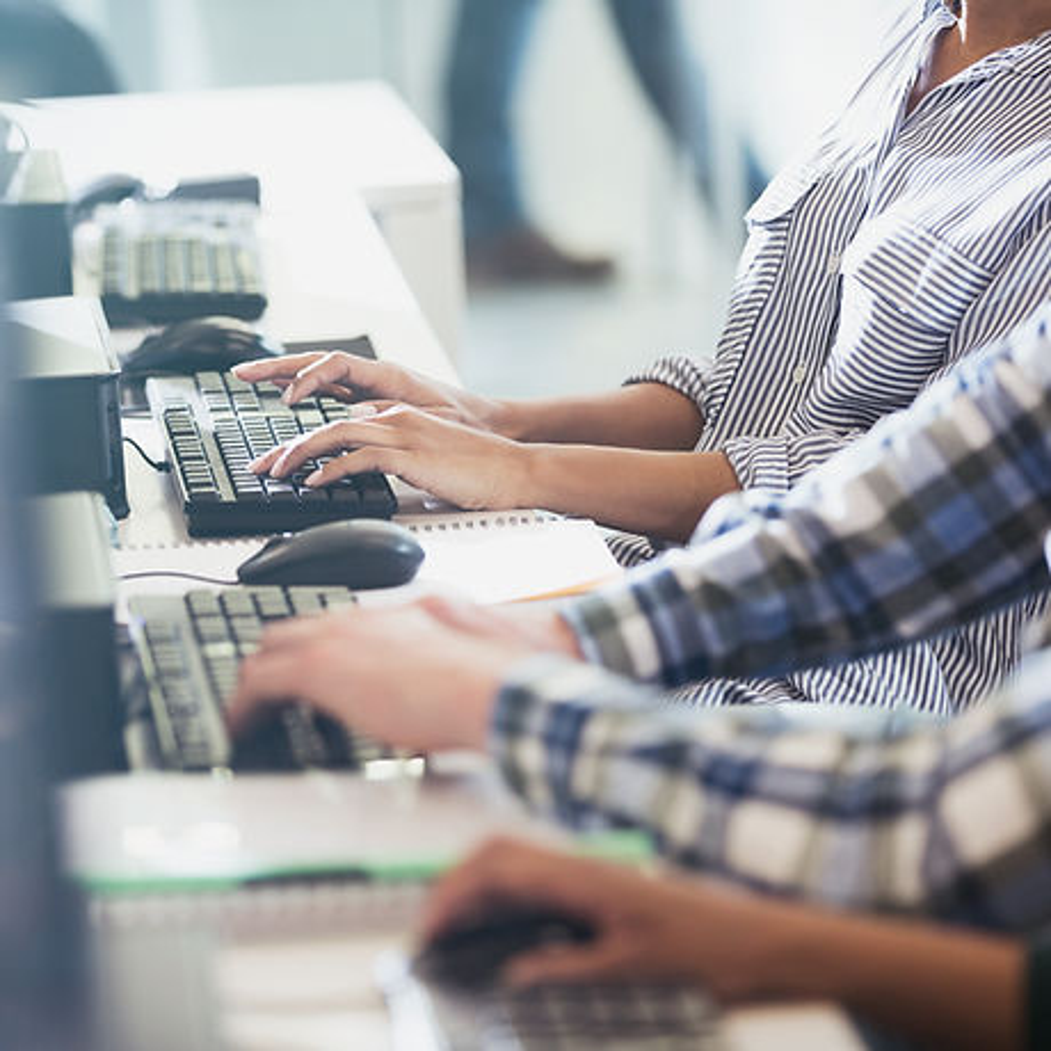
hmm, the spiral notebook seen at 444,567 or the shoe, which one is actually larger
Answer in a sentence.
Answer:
Between the shoe and the spiral notebook seen at 444,567, the bigger item is the spiral notebook.
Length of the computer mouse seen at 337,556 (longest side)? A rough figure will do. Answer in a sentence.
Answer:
The maximum extent of the computer mouse seen at 337,556 is roughly 0.1 m.
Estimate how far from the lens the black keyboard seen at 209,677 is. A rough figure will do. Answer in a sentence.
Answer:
From where the picture was taken, the black keyboard seen at 209,677 is about 1.5 m away.
